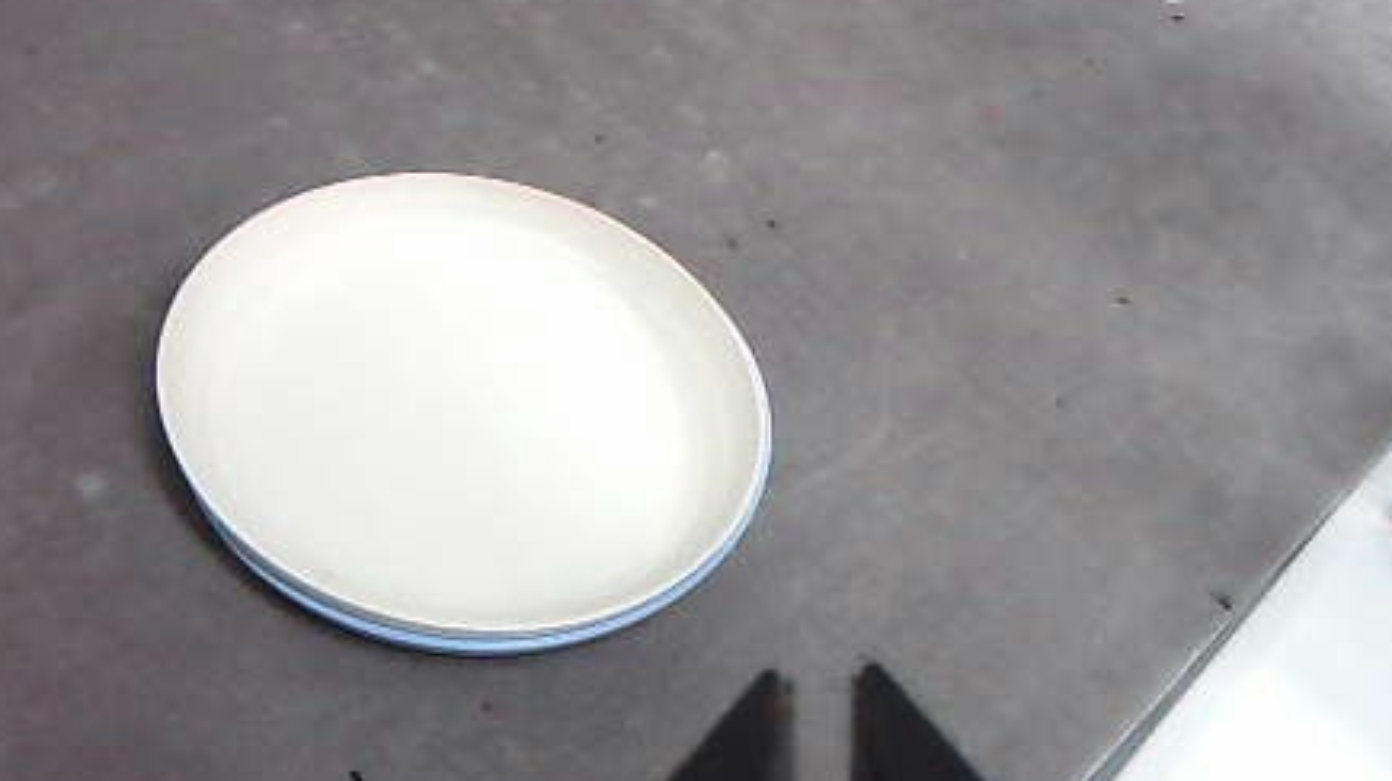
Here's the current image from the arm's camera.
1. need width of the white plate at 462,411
20.7 cm
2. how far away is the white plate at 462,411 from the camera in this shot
52.9 cm
